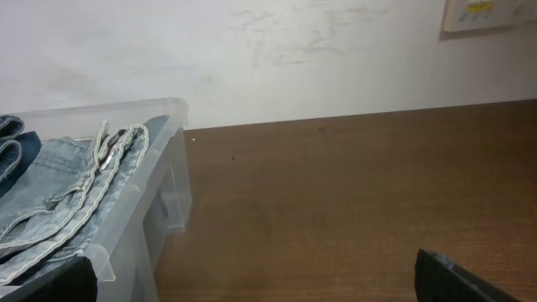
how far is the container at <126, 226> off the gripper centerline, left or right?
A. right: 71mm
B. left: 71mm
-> B
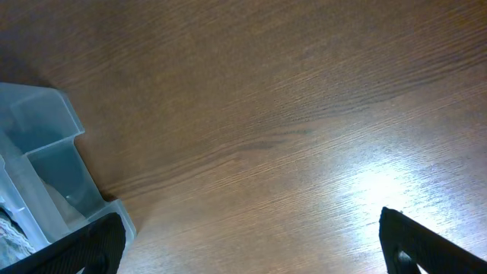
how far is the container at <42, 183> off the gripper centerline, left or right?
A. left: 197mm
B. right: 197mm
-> A
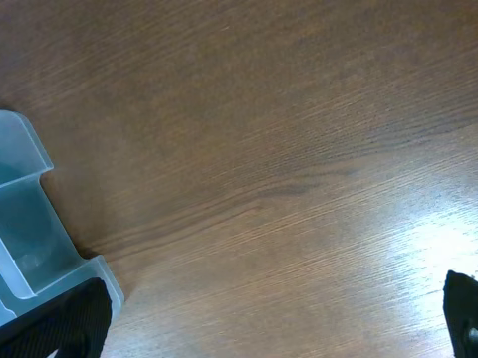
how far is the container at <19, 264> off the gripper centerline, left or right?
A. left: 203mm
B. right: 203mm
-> A
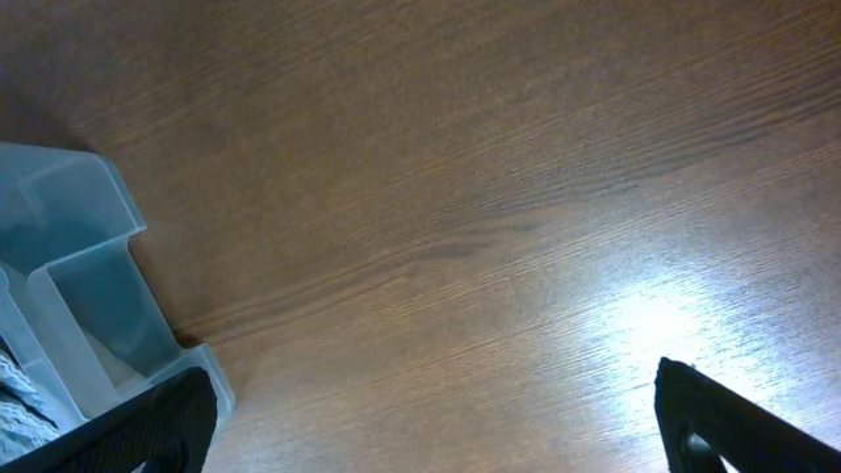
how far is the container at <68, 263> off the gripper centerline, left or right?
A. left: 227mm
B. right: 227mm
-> A
